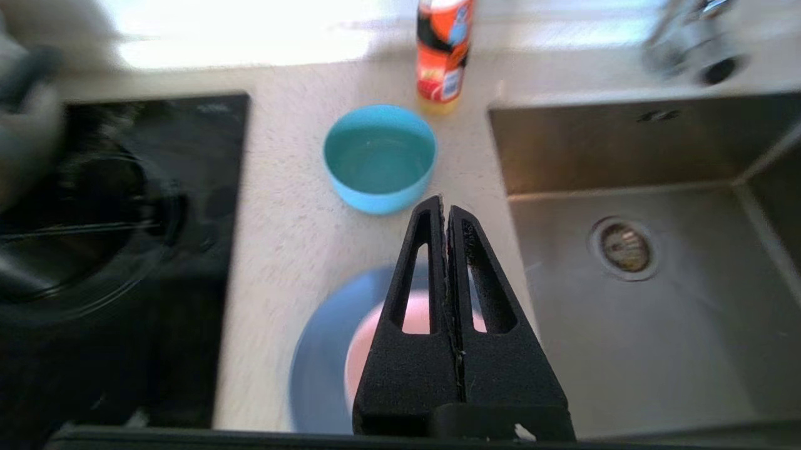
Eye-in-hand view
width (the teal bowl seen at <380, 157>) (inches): 4.4
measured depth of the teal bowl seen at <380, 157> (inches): 17.5
